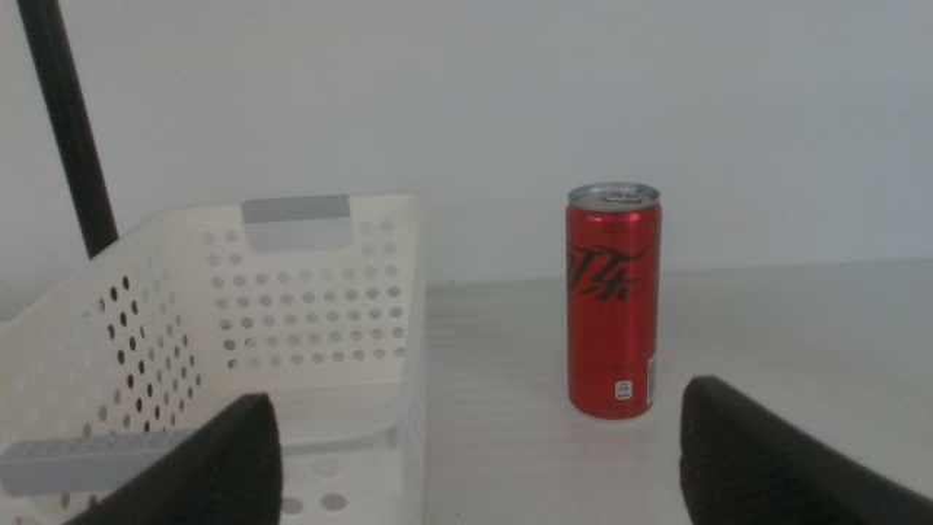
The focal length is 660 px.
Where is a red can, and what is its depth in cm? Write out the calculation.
Location: (613, 301)
Endpoints: (613, 183), (613, 419)
Size in pixels = 419 - 183 = 236 px
Physical size ≈ 15.3 cm
Distance from the camera = focal length × physical size / size in pixels = 660 × 15.3 / 236 = 42.8 cm
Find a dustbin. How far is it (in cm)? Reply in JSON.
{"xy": [314, 293], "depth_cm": 46.6}
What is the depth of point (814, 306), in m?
0.563
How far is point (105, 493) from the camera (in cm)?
23.9
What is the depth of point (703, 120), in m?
0.584
